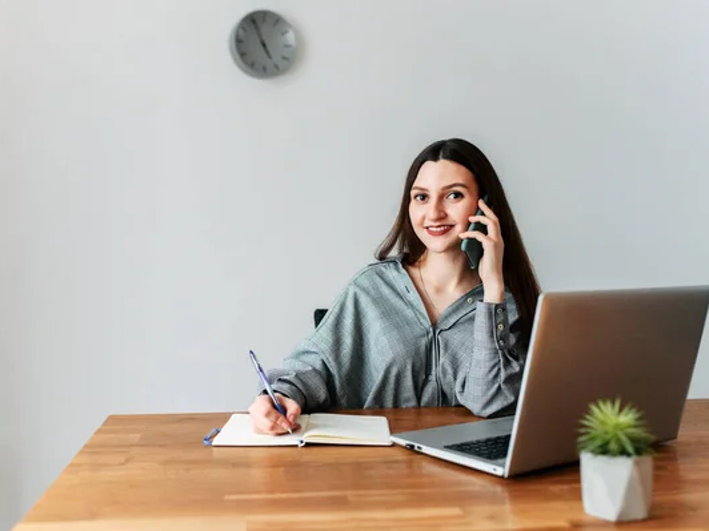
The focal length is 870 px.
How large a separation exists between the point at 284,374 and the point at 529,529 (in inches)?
37.2

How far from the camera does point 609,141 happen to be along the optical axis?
11.2 feet

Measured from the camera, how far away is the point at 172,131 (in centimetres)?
316

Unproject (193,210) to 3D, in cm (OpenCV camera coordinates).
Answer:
(-59, -20, 319)

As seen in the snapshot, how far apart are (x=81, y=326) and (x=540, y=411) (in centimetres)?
221

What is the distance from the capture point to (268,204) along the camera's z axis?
3220 millimetres

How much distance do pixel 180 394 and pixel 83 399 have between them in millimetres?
346

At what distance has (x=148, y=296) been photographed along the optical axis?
3.18 m

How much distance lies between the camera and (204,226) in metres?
3.19

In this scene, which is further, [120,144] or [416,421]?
[120,144]

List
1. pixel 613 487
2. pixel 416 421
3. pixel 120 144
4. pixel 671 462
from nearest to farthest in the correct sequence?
pixel 613 487
pixel 671 462
pixel 416 421
pixel 120 144

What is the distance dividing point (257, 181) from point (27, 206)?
0.82 m

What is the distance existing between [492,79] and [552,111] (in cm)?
27

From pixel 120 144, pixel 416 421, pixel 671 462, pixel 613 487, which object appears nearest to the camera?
pixel 613 487

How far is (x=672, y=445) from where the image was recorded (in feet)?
5.25

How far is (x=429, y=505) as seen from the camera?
4.05 feet

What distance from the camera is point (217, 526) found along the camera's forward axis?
116 centimetres

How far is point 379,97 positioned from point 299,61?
0.32 metres

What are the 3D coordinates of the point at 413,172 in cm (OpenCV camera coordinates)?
(15, -24, 225)

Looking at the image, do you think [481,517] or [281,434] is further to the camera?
[281,434]

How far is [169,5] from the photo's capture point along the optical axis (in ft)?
10.3

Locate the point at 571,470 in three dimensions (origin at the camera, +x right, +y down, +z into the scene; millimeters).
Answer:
(353, 334, 1416)

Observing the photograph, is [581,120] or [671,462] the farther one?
[581,120]
